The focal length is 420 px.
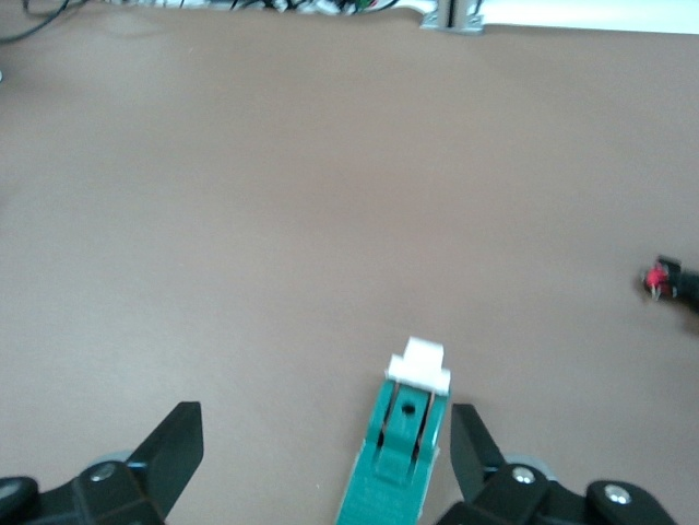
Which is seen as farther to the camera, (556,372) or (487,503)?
(556,372)

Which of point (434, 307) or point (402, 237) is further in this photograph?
point (402, 237)

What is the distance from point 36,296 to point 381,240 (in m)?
0.320

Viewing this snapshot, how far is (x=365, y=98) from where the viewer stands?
1.653 feet

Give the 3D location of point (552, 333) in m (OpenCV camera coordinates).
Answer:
(0.152, 0.050, 0.322)

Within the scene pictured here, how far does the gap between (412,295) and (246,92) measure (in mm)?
358

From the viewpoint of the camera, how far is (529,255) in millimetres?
362

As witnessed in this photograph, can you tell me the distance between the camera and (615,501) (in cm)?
9.3

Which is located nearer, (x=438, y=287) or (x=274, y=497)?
(x=274, y=497)

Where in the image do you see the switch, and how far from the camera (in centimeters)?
(400,455), 24.9 centimeters

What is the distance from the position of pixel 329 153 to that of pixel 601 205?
10.66 inches

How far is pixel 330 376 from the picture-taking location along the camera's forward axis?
12.54 inches

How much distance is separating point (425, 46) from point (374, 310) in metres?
0.395

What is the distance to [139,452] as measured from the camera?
0.384 ft

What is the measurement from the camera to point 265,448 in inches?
11.57

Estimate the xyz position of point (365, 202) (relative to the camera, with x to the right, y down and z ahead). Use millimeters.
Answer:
(12, -62, 412)

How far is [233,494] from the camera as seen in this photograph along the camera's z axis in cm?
27.9

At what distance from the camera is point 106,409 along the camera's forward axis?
1.045 ft
